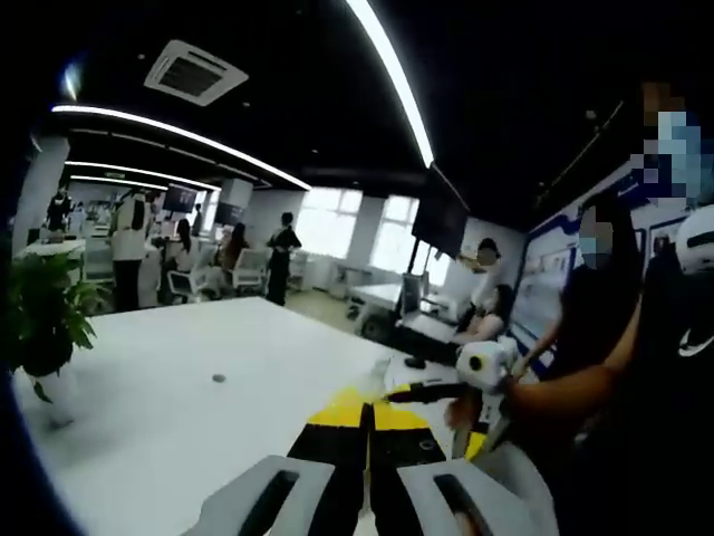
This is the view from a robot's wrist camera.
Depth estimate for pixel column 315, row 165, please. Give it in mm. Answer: 4419
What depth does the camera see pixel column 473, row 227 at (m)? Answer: 4.347
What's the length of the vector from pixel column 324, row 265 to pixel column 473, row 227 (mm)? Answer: 3409
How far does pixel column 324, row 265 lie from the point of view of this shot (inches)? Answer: 213.0
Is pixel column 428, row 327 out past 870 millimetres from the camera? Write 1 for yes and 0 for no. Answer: 1
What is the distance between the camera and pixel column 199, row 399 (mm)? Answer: 397
